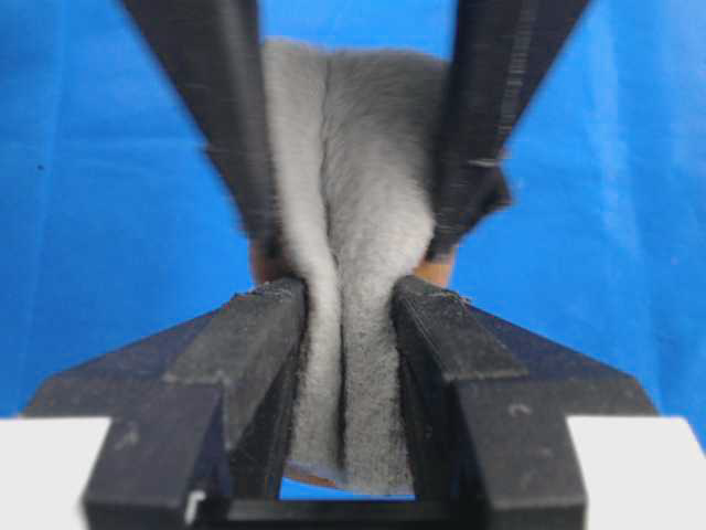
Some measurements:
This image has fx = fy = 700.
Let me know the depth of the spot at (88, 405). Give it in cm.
7.8 centimetres
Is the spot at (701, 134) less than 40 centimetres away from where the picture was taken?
yes
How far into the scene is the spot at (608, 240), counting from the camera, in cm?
31.1 centimetres
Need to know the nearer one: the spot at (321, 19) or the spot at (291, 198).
the spot at (291, 198)
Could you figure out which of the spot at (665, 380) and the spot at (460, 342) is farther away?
the spot at (665, 380)
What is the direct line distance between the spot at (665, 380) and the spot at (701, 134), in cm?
11.6 centimetres
